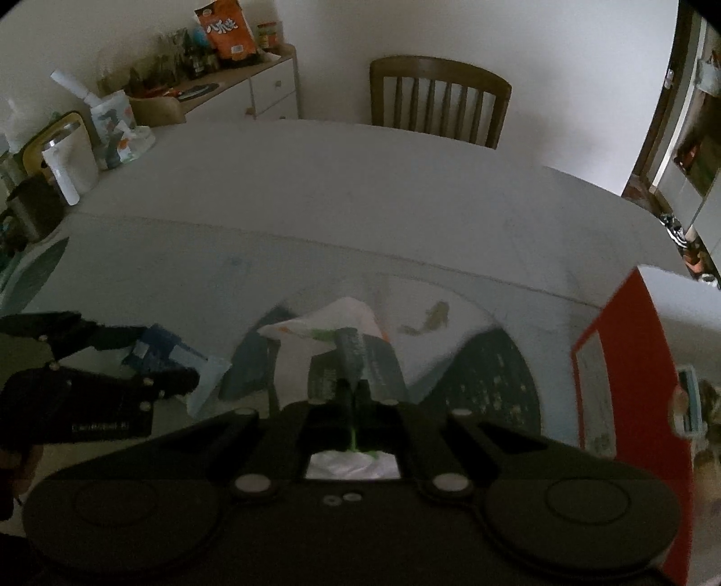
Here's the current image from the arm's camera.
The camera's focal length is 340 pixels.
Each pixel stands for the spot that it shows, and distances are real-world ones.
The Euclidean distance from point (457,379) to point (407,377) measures 1.5 inches.
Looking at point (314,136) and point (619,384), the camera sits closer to point (619,384).
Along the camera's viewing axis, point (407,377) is 9.7 inches out.
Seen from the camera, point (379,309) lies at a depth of 11.2 inches.
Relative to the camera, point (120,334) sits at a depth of 8.7 inches.
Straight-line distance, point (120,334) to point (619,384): 14.6 inches.
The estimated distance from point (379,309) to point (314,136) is 13.9 inches.
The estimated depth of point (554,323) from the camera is 10.7 inches.
